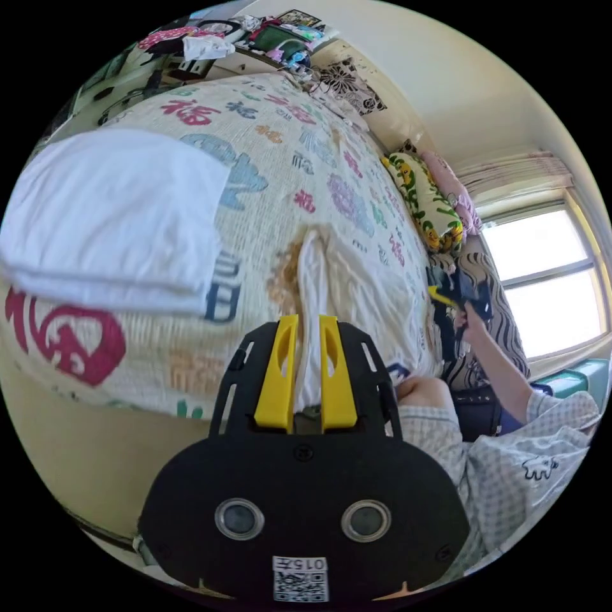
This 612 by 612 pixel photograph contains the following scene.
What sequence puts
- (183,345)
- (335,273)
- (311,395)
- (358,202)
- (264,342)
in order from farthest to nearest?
(358,202) → (335,273) → (311,395) → (183,345) → (264,342)

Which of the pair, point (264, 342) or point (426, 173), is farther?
point (426, 173)

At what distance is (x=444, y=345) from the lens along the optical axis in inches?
28.90

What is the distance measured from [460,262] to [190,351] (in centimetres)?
170.7

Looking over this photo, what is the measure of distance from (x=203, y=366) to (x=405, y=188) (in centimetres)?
166.9

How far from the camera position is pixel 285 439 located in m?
0.049

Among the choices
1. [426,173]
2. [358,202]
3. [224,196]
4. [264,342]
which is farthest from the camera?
[426,173]

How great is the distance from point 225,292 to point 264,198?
168mm

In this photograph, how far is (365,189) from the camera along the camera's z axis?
0.542m

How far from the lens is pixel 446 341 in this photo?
2.343ft

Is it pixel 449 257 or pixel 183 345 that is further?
pixel 449 257

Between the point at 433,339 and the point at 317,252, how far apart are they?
76.5 cm

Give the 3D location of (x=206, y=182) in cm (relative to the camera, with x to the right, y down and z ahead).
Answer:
(-10.7, -13.5, 13.8)

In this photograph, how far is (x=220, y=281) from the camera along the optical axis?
0.556ft

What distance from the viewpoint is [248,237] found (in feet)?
0.684

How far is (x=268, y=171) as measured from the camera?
0.822ft

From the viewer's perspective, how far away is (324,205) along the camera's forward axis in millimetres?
332

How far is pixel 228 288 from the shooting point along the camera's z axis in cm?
17.4

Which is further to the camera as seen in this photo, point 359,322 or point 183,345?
point 359,322

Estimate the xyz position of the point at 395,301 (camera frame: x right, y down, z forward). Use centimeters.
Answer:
(23.9, -2.9, 46.3)

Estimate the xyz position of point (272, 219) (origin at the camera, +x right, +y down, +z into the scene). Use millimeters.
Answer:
(-55, -137, 241)

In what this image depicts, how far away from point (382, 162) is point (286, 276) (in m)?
1.496

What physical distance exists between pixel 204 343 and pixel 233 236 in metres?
0.128
